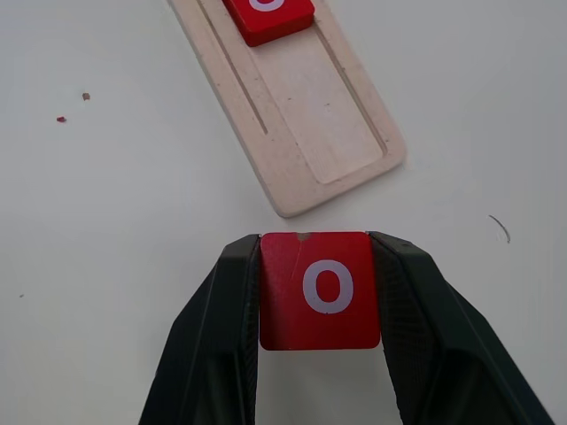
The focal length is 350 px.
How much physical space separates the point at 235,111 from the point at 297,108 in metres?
0.025

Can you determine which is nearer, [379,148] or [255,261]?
[255,261]

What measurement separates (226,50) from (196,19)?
1.8 cm

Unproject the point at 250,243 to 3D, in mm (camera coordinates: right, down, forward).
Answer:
(-7, 8, 92)

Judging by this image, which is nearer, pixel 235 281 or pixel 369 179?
pixel 235 281

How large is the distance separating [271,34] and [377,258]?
102 millimetres

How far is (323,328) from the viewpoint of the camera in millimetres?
88

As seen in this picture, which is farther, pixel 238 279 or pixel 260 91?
pixel 260 91

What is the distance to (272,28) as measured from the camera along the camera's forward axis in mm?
139

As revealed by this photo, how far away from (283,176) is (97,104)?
0.077m

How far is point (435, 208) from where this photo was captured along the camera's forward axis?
0.463ft

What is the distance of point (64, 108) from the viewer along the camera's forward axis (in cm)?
13.2

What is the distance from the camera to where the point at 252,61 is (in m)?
0.141

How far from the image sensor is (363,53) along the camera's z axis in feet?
0.490

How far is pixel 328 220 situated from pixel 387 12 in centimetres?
10.0

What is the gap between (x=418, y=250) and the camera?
8.1cm

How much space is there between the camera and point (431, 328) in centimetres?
6.2

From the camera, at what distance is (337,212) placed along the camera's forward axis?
0.135 meters

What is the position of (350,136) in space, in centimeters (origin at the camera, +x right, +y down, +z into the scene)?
(2.9, -3.0, 14.0)

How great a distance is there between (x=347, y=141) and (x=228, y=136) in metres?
0.048

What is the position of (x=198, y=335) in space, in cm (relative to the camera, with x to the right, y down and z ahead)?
(-1.4, 2.2, 6.2)
